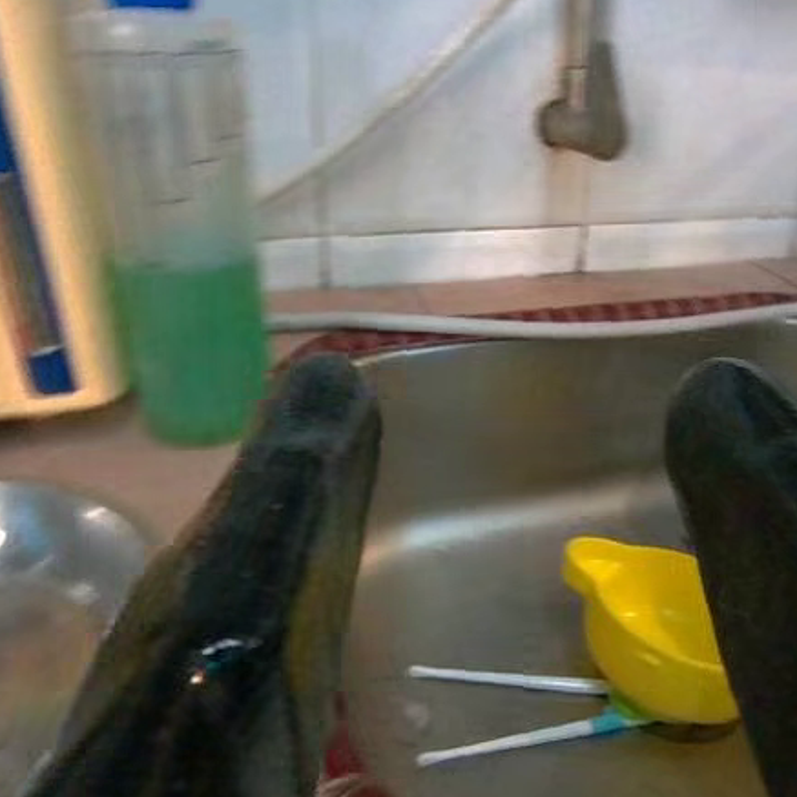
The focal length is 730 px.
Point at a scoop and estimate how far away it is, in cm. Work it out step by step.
Pixel: (644, 617)
Opposite edges: (623, 544), (672, 721)
Size in the image = √((672 − 623)² + (721 − 544)²) = 184 px
True size ≈ 9.3 cm
Distance = focal length × true size / size in the image = 730 × 9.3 / 184 = 36.9 cm
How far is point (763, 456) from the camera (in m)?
0.079
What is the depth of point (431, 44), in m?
0.457
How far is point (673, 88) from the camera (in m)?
0.522
